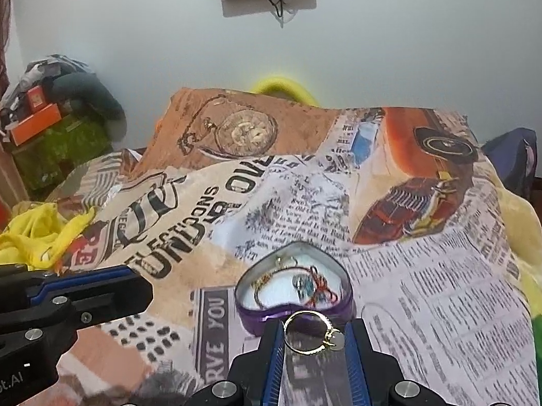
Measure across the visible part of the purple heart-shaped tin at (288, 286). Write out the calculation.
Physical span ≈ 10.0 cm
Edges: (234, 295), (350, 278)
Apparent span = √((350 − 234)² + (295 − 278)²) = 117 px
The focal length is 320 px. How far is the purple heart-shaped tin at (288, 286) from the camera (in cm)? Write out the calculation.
Distance from the camera = focal length × physical span / apparent span = 320 × 10.0 / 117 = 27.4 cm
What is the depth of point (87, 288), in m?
0.110
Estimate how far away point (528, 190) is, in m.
1.139
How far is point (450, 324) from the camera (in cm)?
25.0
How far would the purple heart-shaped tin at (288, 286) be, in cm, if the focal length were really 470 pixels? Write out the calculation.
Distance from the camera = focal length × physical span / apparent span = 470 × 10.0 / 117 = 40.2 cm
